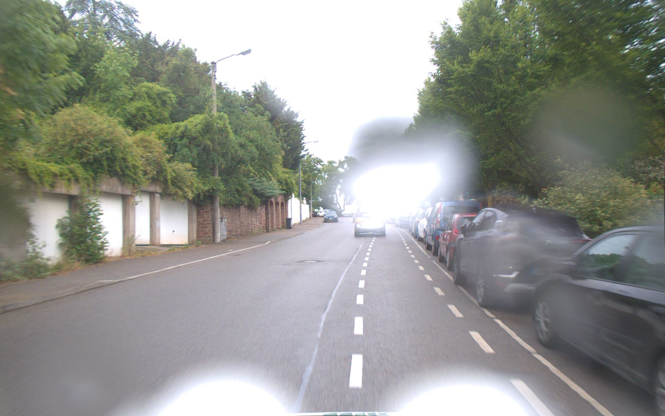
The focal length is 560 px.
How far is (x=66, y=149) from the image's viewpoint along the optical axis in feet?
56.3

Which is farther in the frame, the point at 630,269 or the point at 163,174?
the point at 163,174

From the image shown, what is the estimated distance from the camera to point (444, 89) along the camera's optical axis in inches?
630

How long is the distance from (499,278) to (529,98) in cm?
691

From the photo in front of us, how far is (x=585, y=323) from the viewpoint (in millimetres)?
5381

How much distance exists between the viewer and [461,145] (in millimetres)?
22565

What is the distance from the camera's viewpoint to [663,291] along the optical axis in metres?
4.25

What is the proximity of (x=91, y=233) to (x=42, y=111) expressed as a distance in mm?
6176

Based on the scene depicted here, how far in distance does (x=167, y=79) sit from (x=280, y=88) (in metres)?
33.1

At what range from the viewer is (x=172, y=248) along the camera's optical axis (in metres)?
23.4

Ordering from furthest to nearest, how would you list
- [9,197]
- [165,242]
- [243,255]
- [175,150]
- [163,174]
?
1. [175,150]
2. [165,242]
3. [163,174]
4. [243,255]
5. [9,197]

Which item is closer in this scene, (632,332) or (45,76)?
(632,332)

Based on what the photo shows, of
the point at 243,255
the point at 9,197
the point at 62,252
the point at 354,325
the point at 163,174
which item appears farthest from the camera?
the point at 163,174

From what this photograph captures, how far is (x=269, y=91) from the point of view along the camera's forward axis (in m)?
63.3

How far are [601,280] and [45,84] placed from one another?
11570 mm

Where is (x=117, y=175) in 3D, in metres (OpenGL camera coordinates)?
(-7.57, 0.95, -19.19)

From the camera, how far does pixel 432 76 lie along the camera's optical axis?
1632 cm

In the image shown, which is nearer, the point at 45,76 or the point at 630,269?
the point at 630,269

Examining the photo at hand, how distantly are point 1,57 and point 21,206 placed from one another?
12.7ft

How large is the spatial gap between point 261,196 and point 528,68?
2738 cm

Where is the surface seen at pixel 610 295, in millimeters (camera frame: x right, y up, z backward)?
(2383, -753, -4881)

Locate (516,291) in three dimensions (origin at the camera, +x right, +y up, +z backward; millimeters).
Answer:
(2671, -1234, -8368)

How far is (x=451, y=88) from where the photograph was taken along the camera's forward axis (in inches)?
648
